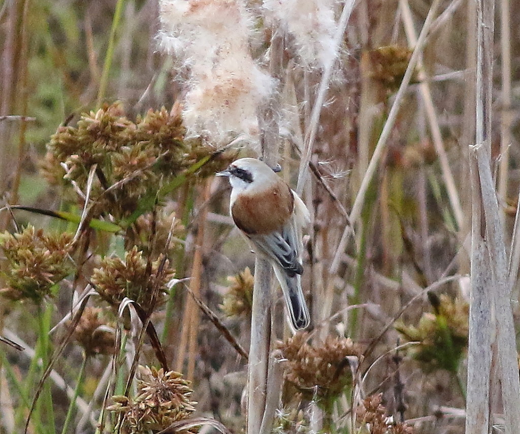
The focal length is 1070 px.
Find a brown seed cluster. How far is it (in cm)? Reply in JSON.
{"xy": [124, 157], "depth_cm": 55.5}
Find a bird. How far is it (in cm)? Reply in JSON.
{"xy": [271, 226], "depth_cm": 63.9}
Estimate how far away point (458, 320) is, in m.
0.593
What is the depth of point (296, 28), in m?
0.554
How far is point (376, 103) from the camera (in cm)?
74.7
